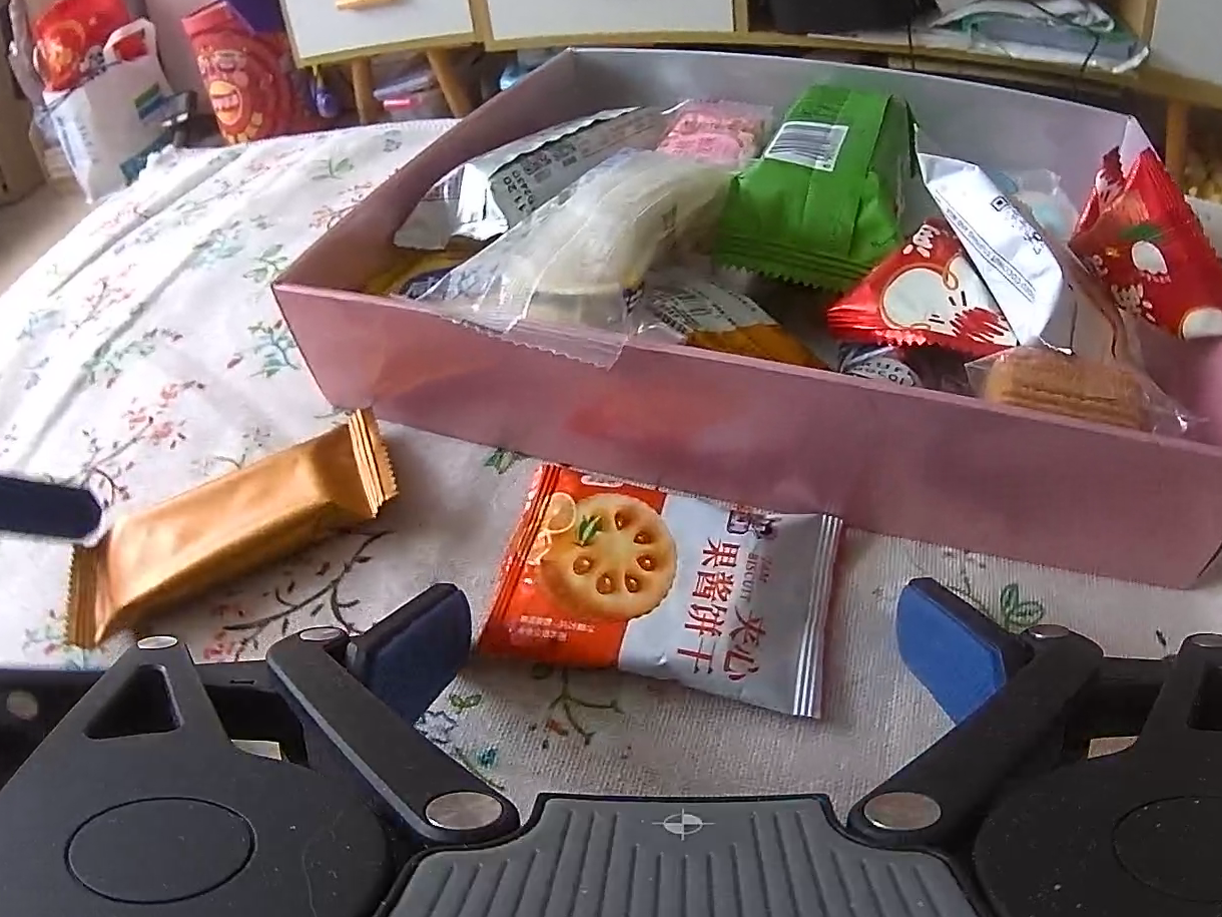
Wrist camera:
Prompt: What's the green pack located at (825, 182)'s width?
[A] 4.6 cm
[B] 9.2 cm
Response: A

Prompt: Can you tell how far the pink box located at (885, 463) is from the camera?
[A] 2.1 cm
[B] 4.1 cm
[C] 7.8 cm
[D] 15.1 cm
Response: D

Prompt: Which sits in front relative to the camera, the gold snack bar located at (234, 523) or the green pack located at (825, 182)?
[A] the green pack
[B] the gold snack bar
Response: B

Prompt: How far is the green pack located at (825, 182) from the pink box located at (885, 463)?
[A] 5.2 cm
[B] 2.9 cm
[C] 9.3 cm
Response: C

